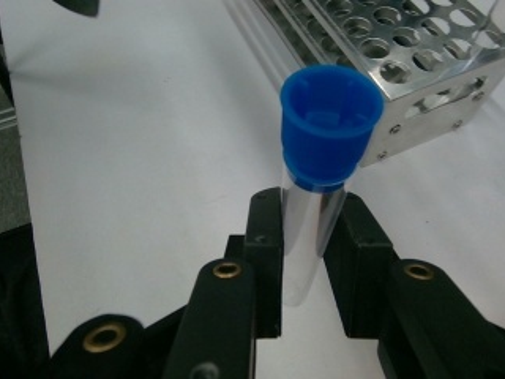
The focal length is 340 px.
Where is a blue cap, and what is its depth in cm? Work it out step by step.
Position in the image: (332, 100)
Edges: (332, 65), (332, 190)
Apparent span = 190 − 65 = 125 px
Real span ≈ 2.2 cm
Depth = focal length × real span ÷ apparent span = 340 × 2.2 ÷ 125 = 6.0 cm
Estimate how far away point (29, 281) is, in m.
0.336
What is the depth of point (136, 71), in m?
0.315
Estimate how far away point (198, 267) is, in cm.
22.9
